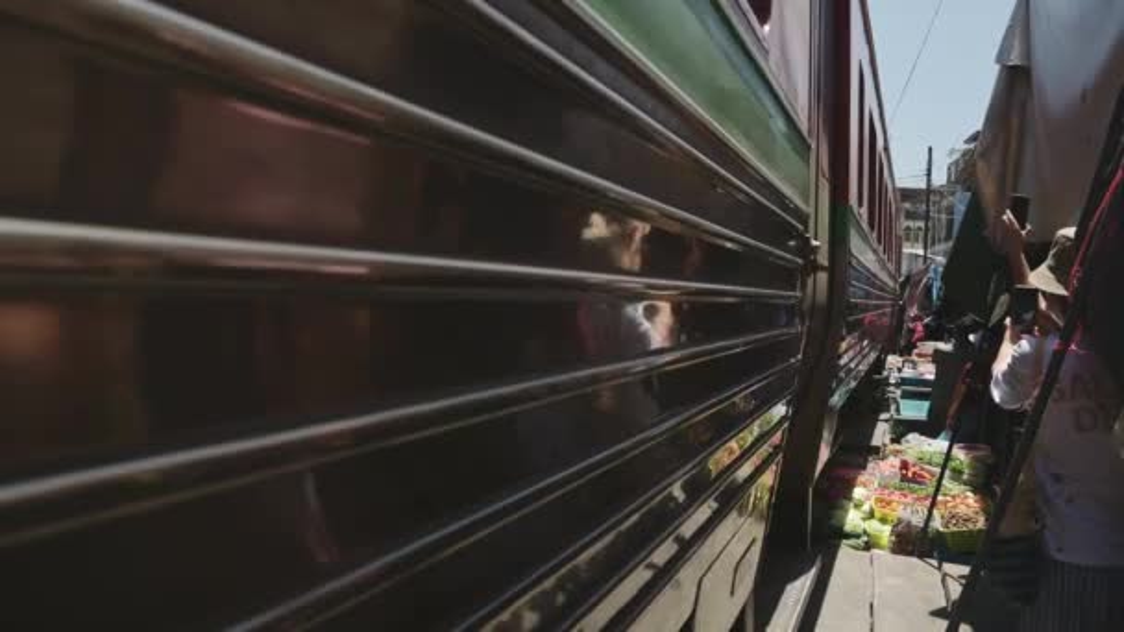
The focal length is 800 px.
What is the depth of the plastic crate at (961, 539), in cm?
459.4
